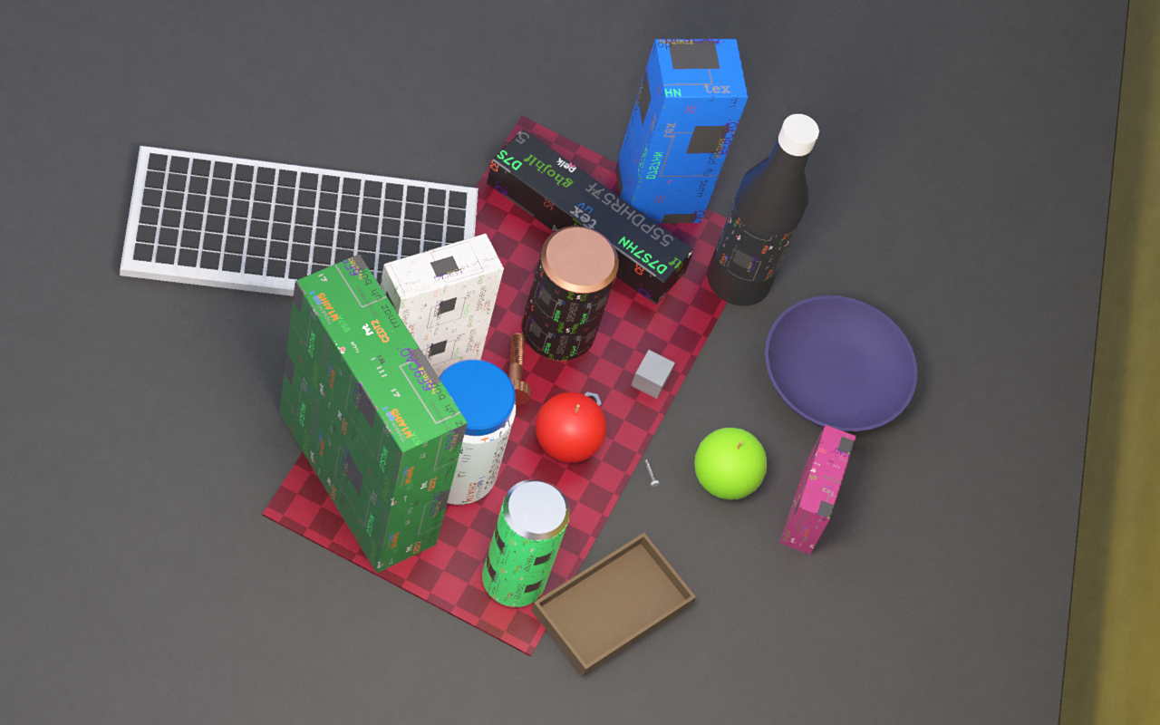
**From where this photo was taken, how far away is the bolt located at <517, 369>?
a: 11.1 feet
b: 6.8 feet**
b

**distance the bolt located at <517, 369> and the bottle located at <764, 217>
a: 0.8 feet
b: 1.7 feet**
a

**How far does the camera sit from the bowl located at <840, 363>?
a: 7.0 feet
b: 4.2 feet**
a

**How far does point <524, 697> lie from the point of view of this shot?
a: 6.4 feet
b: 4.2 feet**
a

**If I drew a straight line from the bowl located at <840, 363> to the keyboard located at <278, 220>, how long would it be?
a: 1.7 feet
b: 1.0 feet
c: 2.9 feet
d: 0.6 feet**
a

